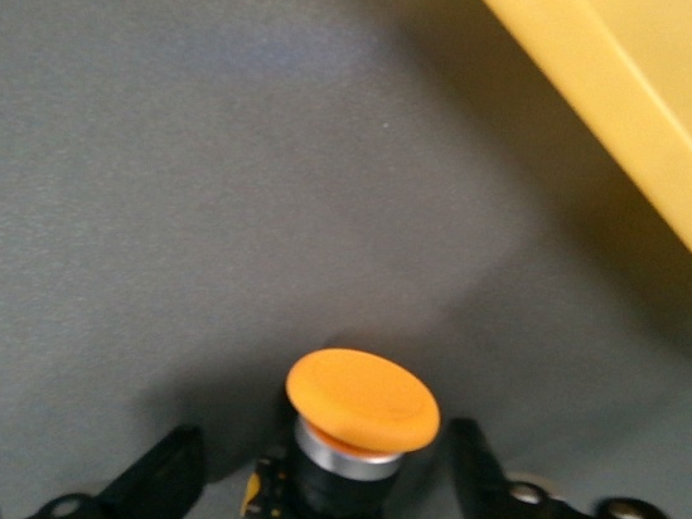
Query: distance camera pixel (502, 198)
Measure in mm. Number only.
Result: 136
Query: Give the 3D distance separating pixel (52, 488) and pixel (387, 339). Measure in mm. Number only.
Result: 112
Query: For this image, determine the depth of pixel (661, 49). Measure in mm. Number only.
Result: 129
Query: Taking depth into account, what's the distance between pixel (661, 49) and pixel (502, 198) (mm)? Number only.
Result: 56
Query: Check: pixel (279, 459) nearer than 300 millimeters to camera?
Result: Yes.
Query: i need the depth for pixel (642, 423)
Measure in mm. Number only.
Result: 154
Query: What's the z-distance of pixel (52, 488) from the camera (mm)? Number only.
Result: 146
